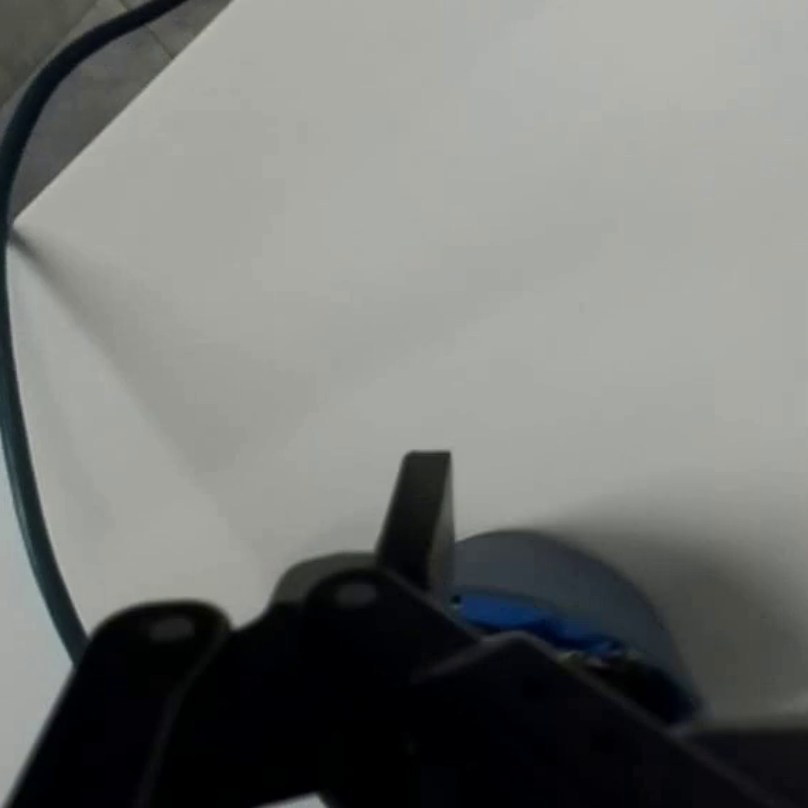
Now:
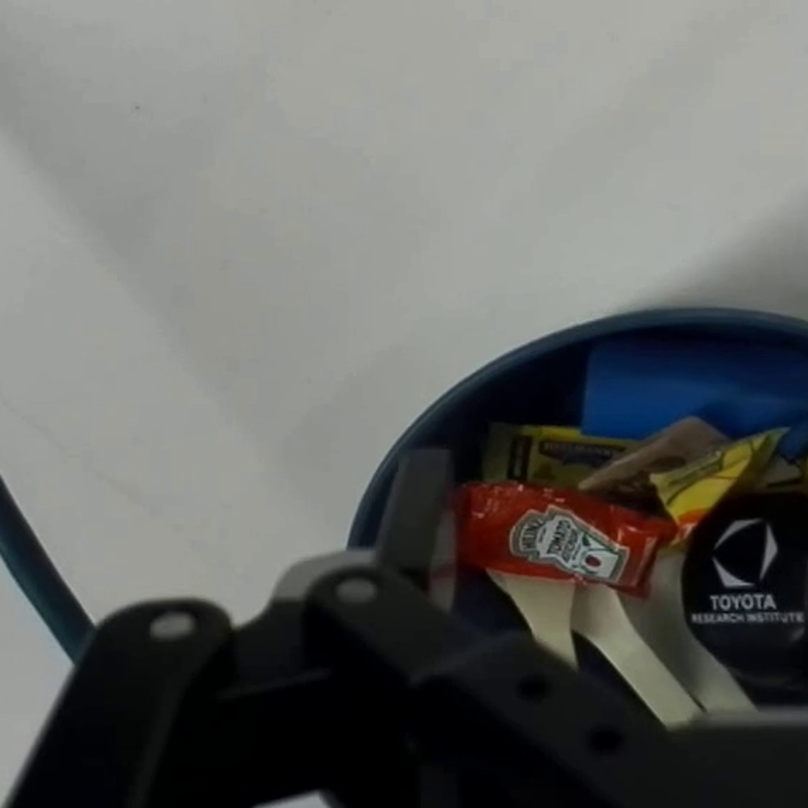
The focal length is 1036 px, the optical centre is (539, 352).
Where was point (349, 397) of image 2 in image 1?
[307, 537]
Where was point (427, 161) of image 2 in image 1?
[368, 410]
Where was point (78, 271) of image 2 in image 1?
[133, 430]
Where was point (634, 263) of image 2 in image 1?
[505, 494]
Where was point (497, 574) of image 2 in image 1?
hidden
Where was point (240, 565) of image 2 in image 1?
hidden
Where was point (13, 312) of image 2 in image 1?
[88, 445]
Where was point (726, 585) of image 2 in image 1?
hidden
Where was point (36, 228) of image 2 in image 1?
[108, 400]
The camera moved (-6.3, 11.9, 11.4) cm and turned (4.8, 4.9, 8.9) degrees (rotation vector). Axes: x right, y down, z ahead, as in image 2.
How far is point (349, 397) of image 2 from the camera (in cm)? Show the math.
Match in image 1: (307, 537)
Lens distortion: small
Corrected for the turn = (307, 537) rotated by (-4.8, -4.9, -8.9) degrees = (246, 676)
Parallax in y = 676 - 397 = 279 px
Pixels from centre = 676 - 352 = 324 px
Depth = (focal length * move down - pixels from centre * move ahead) / parallax = (1036 * 11.9 - 324 * 11.4) / 279 = (12328.4 - 3693.6) / 279 = 8634.8 / 279 = 30.9 cm
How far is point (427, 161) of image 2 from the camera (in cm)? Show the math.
Match in image 1: (368, 410)
Lens distortion: small
Corrected for the turn = (368, 410) rotated by (-4.8, -4.9, -8.9) degrees = (292, 533)
Parallax in y = 533 - 161 = 372 px
Pixels from centre = 533 - 352 = 181 px
Depth = (focal length * move down - pixels from centre * move ahead) / parallax = (1036 * 11.9 - 181 * 11.4) / 372 = (12328.4 - 2063.4) / 372 = 10265 / 372 = 27.6 cm
